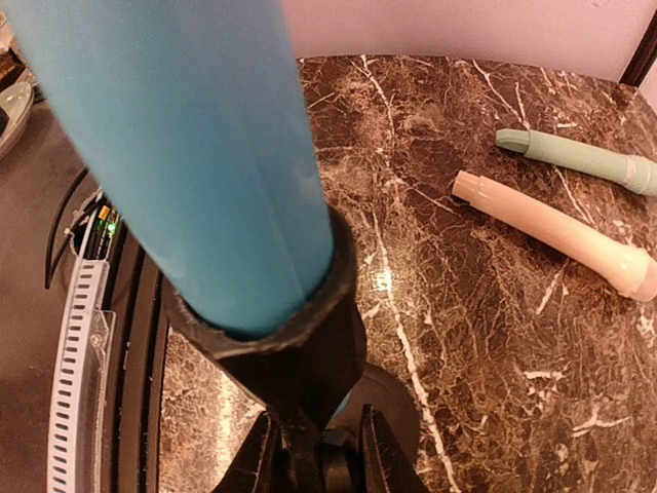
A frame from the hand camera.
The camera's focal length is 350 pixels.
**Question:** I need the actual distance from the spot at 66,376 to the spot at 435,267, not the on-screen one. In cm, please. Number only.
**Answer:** 35.8

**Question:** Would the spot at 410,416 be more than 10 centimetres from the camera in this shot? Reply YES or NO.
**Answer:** YES

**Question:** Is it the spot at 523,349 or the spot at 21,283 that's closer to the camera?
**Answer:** spot at 523,349

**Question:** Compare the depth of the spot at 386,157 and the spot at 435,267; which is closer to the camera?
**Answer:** spot at 435,267

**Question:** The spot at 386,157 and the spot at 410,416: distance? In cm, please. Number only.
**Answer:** 24.3

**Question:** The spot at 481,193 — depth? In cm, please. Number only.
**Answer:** 29.3

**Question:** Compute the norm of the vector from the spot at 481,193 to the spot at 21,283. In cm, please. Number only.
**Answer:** 50.6

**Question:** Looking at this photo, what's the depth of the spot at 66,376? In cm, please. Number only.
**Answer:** 26.0

